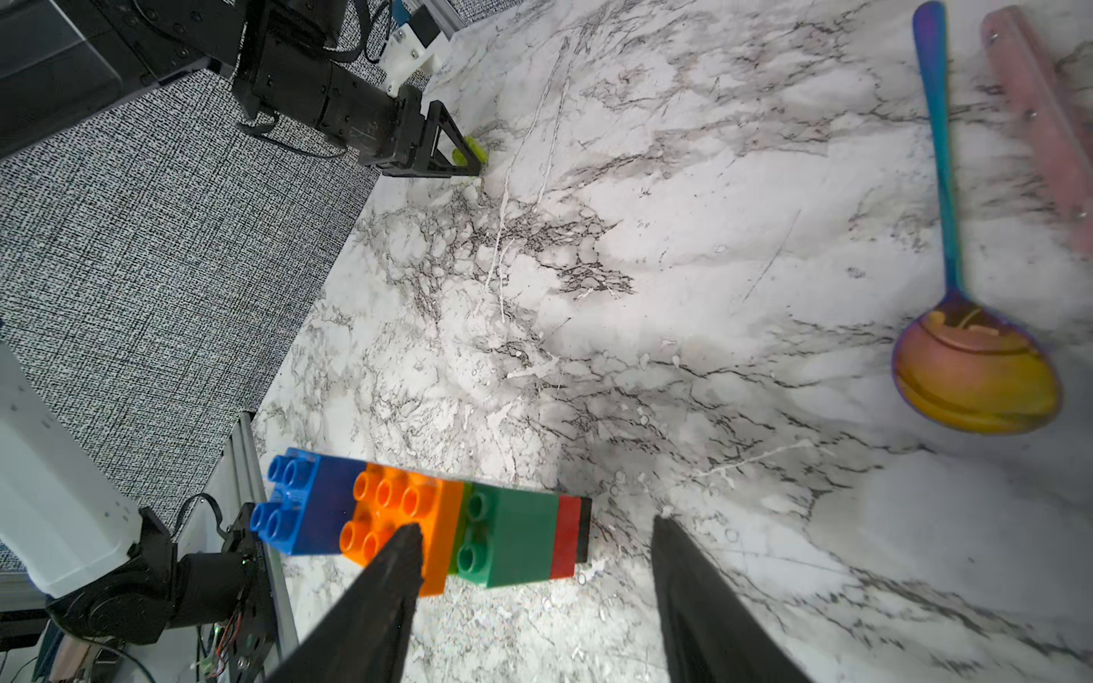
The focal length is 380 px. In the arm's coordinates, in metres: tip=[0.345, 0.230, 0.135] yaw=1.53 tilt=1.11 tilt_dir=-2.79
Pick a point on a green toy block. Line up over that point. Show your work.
Green toy block: at (508, 532)
Where the gripper would land: (694, 557)
Error right in the picture ≈ -0.040 m
Error up in the picture ≈ 0.006 m
Picture right, in the arm's axes = (cos(yaw), sin(yaw)) = (cos(1.53), sin(1.53)) = (0.041, 0.999)
Picture up, in the arm's axes = (-sin(yaw), cos(yaw)) = (-0.999, 0.041)
Move = error right · picture right + error up · picture up = -0.040 · (0.041, 0.999) + 0.006 · (-0.999, 0.041) = (-0.008, -0.040) m
New position = tip + move = (0.345, 0.230) + (-0.008, -0.040) = (0.337, 0.190) m
Length of the move = √((-0.008)² + (-0.040)²) = 0.041 m
Already lined up (within 0.02 m)? 0.041 ≥ 0.02, so no
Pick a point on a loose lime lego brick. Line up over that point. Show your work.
Loose lime lego brick: at (459, 157)
Where the gripper would land: (694, 557)
Error right in the picture ≈ -0.170 m
Error up in the picture ≈ 0.352 m
Picture right, in the arm's axes = (cos(yaw), sin(yaw)) = (cos(1.53), sin(1.53)) = (0.041, 0.999)
Picture up, in the arm's axes = (-sin(yaw), cos(yaw)) = (-0.999, 0.041)
Move = error right · picture right + error up · picture up = -0.170 · (0.041, 0.999) + 0.352 · (-0.999, 0.041) = (-0.359, -0.155) m
New position = tip + move = (0.345, 0.230) + (-0.359, -0.155) = (-0.014, 0.075) m
Length of the move = √((-0.359)² + (-0.155)²) = 0.391 m
Already lined up (within 0.02 m)? 0.391 ≥ 0.02, so no
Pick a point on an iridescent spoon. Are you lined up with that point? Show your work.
Iridescent spoon: at (946, 237)
Where the gripper would land: (694, 557)
Error right in the picture ≈ 0.130 m
Error up in the picture ≈ 0.111 m
Picture right, in the arm's axes = (cos(yaw), sin(yaw)) = (cos(1.53), sin(1.53)) = (0.041, 0.999)
Picture up, in the arm's axes = (-sin(yaw), cos(yaw)) = (-0.999, 0.041)
Move = error right · picture right + error up · picture up = 0.130 · (0.041, 0.999) + 0.111 · (-0.999, 0.041) = (-0.106, 0.134) m
New position = tip + move = (0.345, 0.230) + (-0.106, 0.134) = (0.239, 0.364) m
Length of the move = √((-0.106)² + 0.134²) = 0.171 m
Lined up (within 0.02 m)? 0.171 ≥ 0.02, so no
